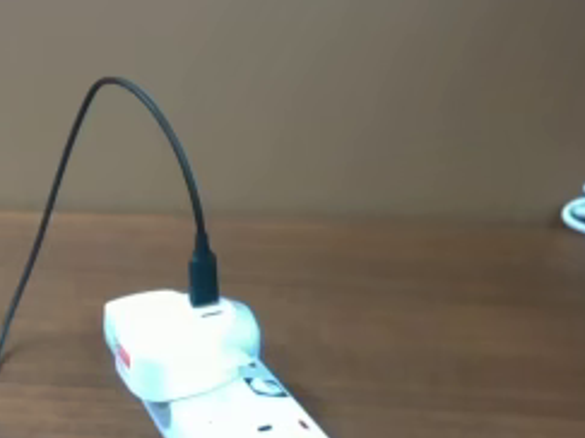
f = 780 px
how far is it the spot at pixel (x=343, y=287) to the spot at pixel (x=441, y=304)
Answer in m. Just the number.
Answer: 0.066
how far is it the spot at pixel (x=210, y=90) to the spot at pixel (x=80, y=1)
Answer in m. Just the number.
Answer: 0.121
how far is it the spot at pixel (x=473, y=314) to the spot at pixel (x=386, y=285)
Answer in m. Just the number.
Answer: 0.062
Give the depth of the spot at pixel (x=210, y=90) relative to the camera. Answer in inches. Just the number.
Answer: 24.3
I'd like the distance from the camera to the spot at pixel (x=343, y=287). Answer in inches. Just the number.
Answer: 21.8
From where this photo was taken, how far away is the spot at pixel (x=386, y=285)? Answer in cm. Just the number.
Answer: 56.5
